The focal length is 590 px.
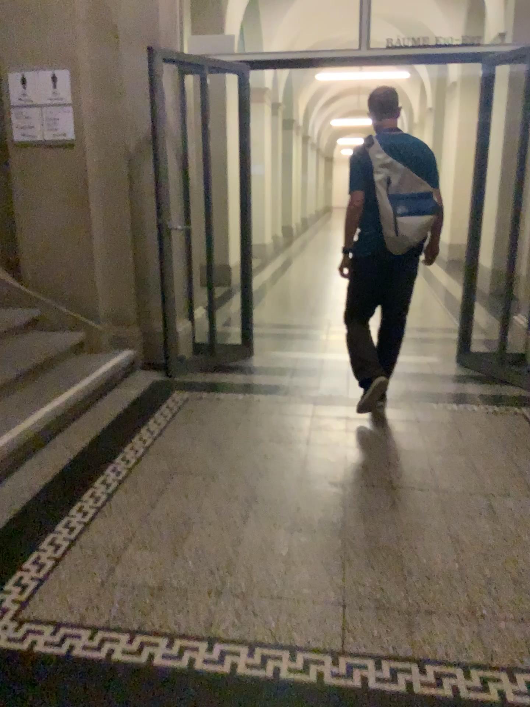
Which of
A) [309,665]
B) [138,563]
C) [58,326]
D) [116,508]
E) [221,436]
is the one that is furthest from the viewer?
[58,326]

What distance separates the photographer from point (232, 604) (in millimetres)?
1870

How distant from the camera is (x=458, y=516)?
2365mm

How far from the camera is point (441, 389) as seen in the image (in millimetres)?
3846

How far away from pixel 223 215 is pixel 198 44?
128 centimetres

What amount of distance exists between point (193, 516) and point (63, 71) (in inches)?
119

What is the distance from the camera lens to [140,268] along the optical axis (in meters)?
4.39

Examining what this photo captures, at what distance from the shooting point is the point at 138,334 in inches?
175

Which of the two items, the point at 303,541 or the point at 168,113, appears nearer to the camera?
the point at 303,541

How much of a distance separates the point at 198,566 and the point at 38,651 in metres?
0.57

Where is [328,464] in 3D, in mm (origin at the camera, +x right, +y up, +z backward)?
(308, -562, -2824)

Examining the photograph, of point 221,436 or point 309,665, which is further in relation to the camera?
point 221,436

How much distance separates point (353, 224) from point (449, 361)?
1.63m

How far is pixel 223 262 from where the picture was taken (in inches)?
185

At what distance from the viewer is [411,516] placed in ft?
7.79

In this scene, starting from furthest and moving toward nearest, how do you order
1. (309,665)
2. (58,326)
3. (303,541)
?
(58,326) > (303,541) > (309,665)

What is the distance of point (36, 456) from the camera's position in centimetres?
292

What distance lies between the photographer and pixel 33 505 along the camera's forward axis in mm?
2471

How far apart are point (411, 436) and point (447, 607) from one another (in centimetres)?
133

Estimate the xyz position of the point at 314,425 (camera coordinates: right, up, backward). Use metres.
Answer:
(0.28, -0.44, -3.27)

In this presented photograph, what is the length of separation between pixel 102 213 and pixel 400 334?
2202mm

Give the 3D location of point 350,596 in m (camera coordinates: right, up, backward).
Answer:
(0.28, -0.81, -1.91)

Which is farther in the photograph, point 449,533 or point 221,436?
point 221,436
